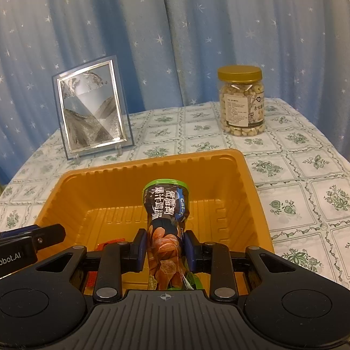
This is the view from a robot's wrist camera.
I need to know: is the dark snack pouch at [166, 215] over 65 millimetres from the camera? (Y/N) Y
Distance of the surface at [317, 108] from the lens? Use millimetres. 651 millimetres
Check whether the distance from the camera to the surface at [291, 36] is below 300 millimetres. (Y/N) N
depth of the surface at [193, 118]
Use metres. 0.520 metres
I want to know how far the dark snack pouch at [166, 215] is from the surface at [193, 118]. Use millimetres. 418 millimetres
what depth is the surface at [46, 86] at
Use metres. 0.603 metres
